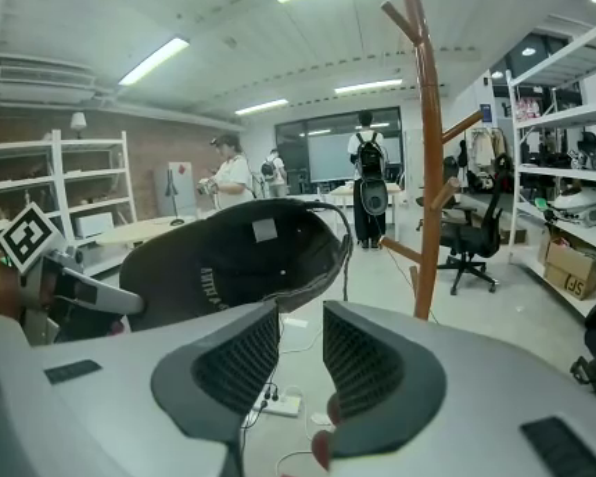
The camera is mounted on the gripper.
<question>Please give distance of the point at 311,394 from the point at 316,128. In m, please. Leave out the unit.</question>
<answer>5.17</answer>
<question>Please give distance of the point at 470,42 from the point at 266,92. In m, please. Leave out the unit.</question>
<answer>3.65</answer>
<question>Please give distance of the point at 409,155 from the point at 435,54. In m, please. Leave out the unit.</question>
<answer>2.21</answer>
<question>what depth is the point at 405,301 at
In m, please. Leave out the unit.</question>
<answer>1.65</answer>
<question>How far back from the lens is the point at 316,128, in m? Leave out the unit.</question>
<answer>4.72</answer>
